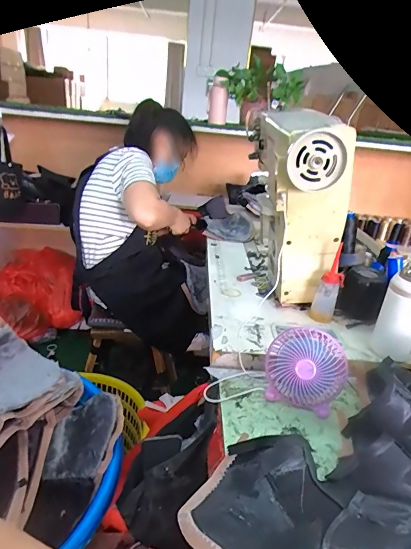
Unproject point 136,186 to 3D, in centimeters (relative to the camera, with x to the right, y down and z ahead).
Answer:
(-20.5, -26.2, 110.0)

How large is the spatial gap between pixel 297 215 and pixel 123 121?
1.401m

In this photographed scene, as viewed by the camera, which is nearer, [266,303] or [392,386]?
[392,386]

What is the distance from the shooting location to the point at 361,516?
42.8cm

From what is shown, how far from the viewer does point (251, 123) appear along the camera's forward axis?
1221 millimetres

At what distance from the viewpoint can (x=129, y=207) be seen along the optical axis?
111.8 centimetres

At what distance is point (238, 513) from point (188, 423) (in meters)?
0.255

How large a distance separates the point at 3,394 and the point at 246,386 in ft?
1.328

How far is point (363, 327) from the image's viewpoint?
85.6 centimetres

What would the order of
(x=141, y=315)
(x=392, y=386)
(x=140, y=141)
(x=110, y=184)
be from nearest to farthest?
(x=392, y=386) < (x=110, y=184) < (x=141, y=315) < (x=140, y=141)

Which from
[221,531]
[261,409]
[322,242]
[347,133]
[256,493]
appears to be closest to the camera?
[221,531]

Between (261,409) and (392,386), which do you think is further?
(261,409)

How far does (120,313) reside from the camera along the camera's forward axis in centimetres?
124.7

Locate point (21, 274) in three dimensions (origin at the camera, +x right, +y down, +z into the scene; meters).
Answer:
(-0.892, -0.001, 1.792)

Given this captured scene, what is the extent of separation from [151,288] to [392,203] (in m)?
1.683

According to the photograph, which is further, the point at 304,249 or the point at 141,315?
the point at 141,315

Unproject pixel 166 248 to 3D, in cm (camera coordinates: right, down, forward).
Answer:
(-14.9, -9.8, 141.7)

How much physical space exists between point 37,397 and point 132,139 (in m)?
1.006

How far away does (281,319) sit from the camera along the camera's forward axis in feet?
2.794

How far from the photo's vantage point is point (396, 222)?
2086 mm

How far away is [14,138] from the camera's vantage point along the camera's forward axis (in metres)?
1.680

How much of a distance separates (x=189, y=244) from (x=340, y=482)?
1.086 metres

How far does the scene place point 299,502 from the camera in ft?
1.433
